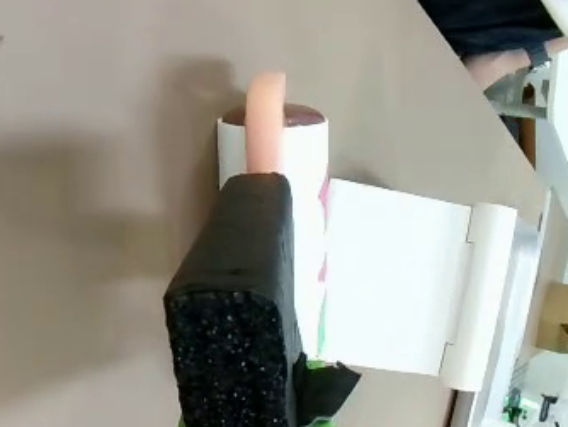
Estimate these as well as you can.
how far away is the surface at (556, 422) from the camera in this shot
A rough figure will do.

It's roughly 223 centimetres from the lens.

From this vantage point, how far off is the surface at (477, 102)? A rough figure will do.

Somewhere near 59 centimetres.

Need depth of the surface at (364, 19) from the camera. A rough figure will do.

Estimated at 35 centimetres.

